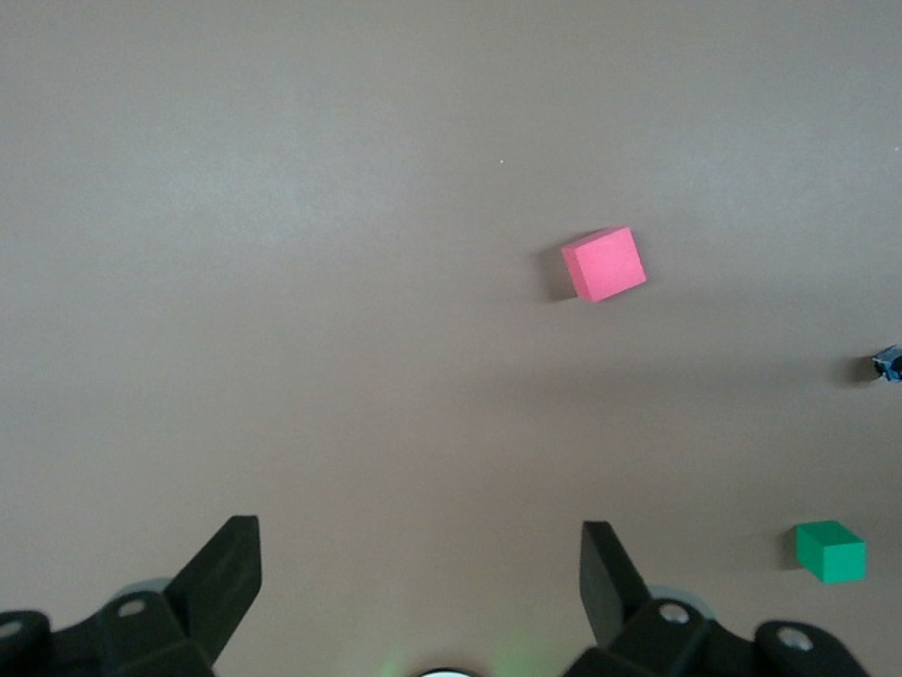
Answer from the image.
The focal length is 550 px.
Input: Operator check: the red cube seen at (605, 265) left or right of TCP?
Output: right
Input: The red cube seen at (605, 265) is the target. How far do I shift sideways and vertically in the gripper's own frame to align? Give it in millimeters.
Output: 161 to the right, 107 up
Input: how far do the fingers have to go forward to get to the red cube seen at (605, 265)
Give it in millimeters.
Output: 398
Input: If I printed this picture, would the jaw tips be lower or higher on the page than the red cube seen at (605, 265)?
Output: lower
